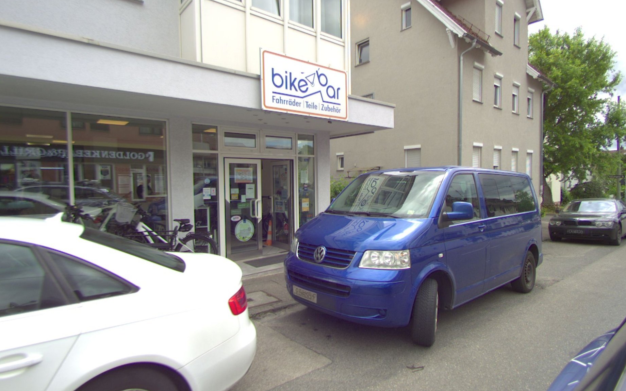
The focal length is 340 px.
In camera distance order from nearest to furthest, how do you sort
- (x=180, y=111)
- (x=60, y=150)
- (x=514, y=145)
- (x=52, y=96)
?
(x=52, y=96) < (x=180, y=111) < (x=60, y=150) < (x=514, y=145)

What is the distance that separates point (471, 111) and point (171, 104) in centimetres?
1114

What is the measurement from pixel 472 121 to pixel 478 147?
1043 mm

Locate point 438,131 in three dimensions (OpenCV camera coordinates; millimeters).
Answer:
(4695, -2302, 12690)

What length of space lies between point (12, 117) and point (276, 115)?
555cm

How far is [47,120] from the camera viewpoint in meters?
7.37

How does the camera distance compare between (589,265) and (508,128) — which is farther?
(508,128)

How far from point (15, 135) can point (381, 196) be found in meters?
10.4

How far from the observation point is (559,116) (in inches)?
1047

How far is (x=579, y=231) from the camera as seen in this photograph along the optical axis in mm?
11116

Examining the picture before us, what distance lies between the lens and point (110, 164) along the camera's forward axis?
33.6 feet

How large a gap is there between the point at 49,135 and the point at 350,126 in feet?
28.2

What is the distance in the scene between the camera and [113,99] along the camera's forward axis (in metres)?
4.91

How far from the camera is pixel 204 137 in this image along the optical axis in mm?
10701

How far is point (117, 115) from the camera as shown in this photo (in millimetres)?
5525

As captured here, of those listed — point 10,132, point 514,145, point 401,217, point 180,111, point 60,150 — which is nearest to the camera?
point 401,217

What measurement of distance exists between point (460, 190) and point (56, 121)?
8.49 meters

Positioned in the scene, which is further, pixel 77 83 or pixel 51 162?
pixel 51 162

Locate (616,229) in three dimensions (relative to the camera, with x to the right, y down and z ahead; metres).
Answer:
(9.36, 1.02, 10.47)

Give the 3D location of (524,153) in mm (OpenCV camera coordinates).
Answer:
(10147, -1942, 16221)

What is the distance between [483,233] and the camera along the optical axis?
4247 mm

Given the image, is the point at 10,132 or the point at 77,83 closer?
the point at 77,83

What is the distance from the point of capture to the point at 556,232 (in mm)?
11538
